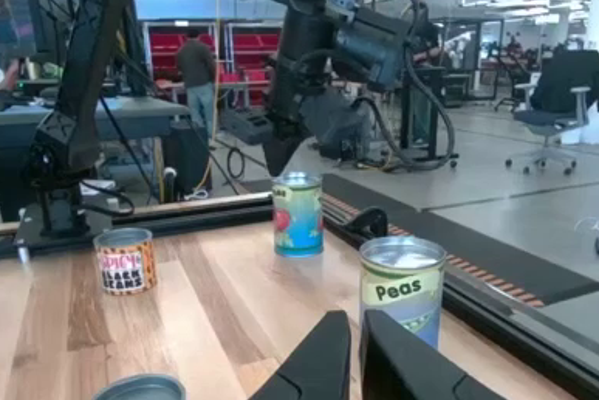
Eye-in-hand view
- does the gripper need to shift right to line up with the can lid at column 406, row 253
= Yep.
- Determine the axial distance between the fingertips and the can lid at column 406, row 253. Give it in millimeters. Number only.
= 274
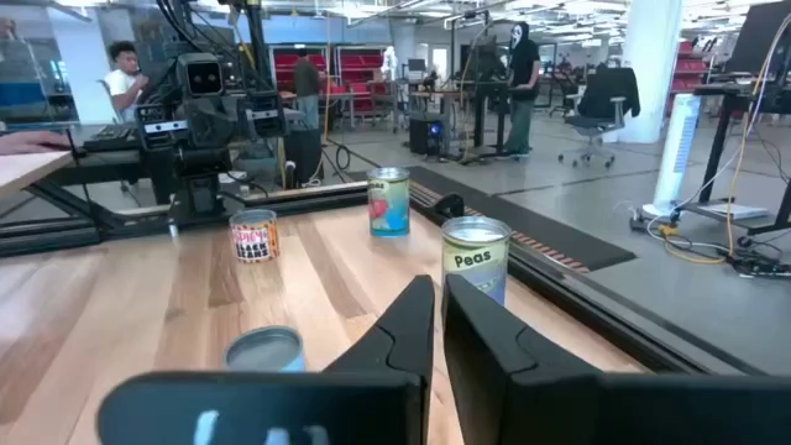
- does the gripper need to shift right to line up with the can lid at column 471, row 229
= Yep.
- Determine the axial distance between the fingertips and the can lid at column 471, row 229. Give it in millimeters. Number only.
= 275
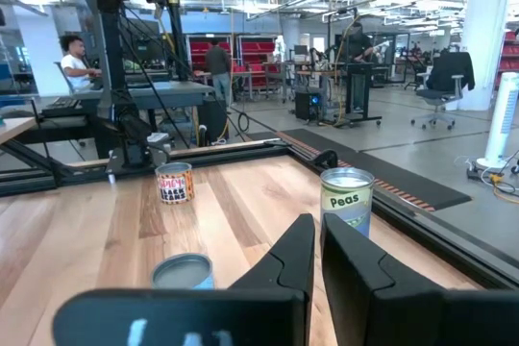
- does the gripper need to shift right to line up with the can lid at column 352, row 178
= Yep.
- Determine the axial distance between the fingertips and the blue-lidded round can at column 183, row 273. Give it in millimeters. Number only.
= 192
